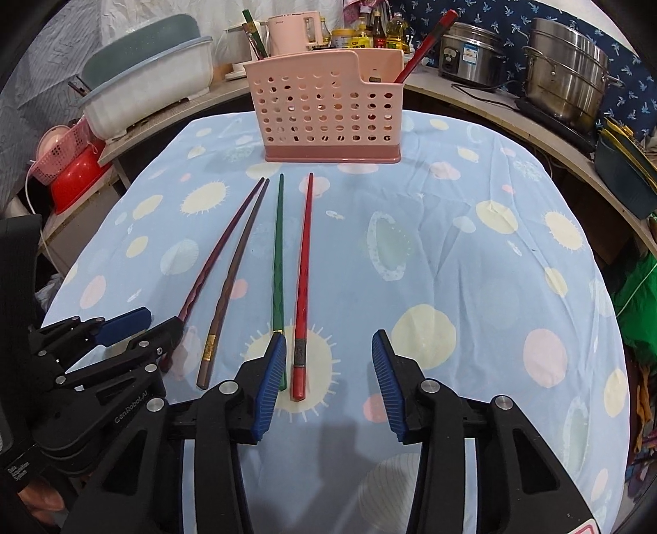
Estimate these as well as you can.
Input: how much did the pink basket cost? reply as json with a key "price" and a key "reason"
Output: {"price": null, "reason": "can't tell the cost from a photo"}
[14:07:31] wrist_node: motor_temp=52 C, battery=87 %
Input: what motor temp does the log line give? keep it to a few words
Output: 52 C
Input: From where the camera sits, does the spot at pixel 329,252 lie nearer than the pink perforated utensil holder at 328,110? Reply YES or NO.
Output: YES
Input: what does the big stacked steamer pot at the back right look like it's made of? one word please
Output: metal
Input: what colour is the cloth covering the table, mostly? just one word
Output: blue
